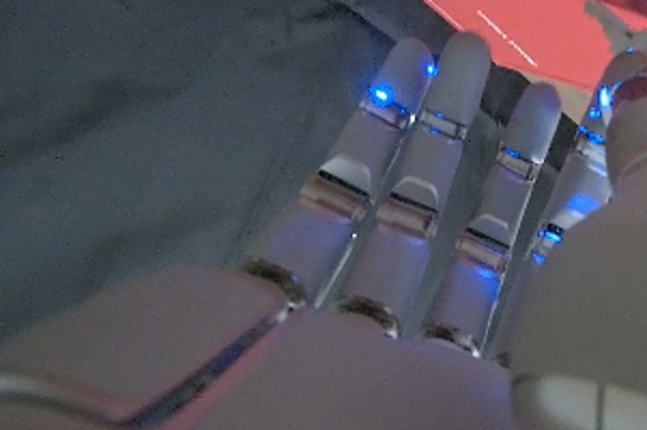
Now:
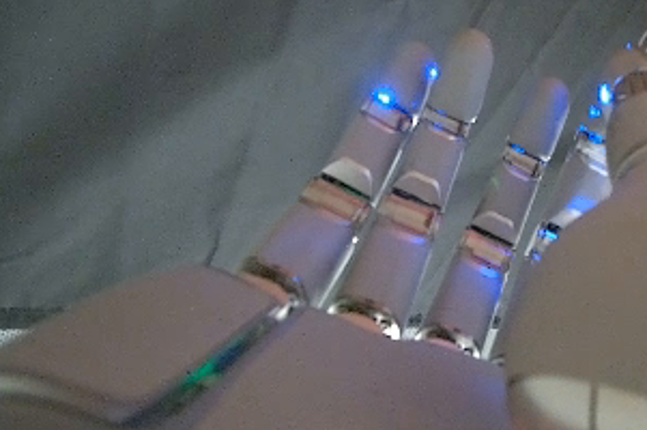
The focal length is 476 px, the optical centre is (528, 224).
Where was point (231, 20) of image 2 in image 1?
[4, 333]
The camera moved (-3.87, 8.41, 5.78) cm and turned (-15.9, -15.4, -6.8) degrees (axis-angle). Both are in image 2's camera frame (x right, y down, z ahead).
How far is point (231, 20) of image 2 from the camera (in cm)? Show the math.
In image 1: (4, 333)
Lens distortion: small, but non-square pixels can throw off triangulation
Depth ≈ 42.8 cm
